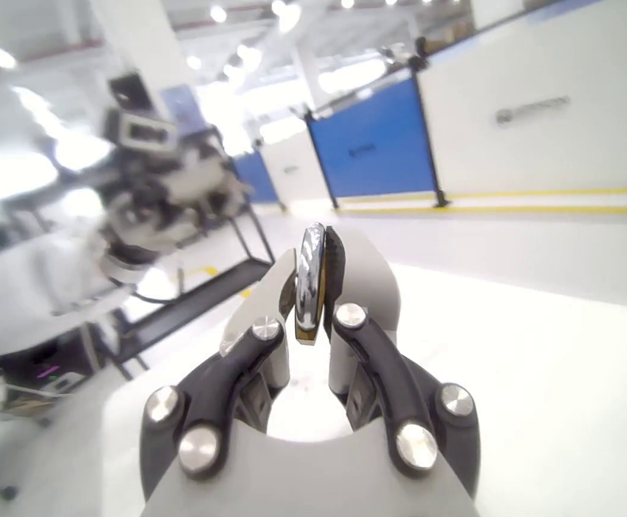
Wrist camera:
what depth is the surface at 128,340 at
A. 0.27 m
B. 1.25 m
C. 0.58 m
B. 1.25 m
Depth of the surface at 237,18 from the viewer?
A. 4.02 m
B. 1.07 m
C. 2.07 m
A. 4.02 m
Is the surface at 612,224 farther from the camera than the surface at 317,374, or is it the other way around?
A. the surface at 317,374
B. the surface at 612,224
B. the surface at 612,224
